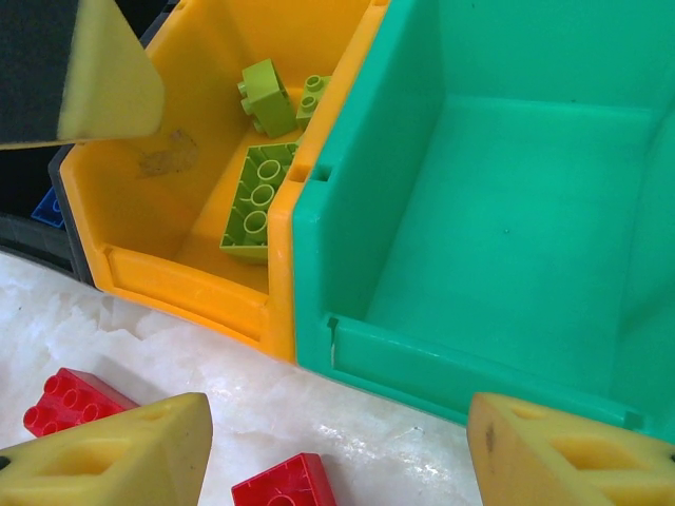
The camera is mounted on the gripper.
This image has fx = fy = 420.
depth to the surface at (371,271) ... 0.182 m
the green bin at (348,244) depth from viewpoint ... 0.151 m
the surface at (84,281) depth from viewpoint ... 0.213 m
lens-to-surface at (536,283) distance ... 0.176 m
